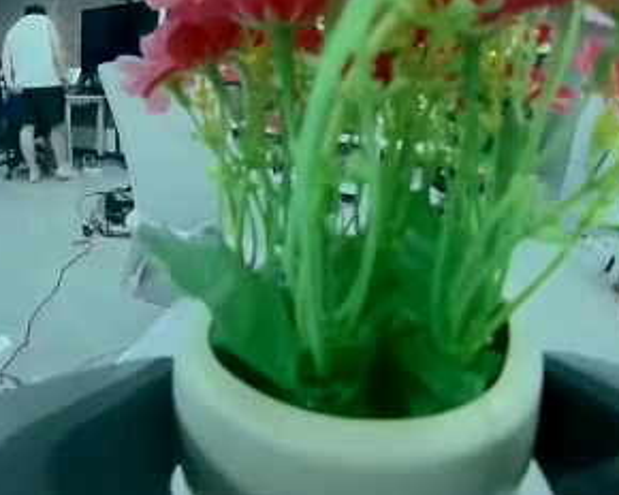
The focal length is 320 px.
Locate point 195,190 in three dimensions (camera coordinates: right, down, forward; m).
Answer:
(-0.296, -0.140, 0.808)

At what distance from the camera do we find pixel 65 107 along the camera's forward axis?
281.8 cm

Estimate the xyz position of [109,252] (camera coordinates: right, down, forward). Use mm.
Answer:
(-1033, 49, 1574)

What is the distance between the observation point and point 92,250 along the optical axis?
1.570m

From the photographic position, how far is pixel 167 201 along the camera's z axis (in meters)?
0.709

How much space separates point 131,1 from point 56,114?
1.406 meters

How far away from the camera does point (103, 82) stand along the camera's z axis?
0.560m

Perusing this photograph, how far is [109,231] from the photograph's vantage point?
170.9cm

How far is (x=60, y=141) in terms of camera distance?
2.923 m

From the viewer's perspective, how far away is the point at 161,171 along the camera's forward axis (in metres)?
0.691

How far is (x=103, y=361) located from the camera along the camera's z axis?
3.080 feet

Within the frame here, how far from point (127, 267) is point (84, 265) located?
1.013 meters

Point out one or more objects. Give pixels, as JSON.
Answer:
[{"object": "pale green flower pot", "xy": [355, 474]}]
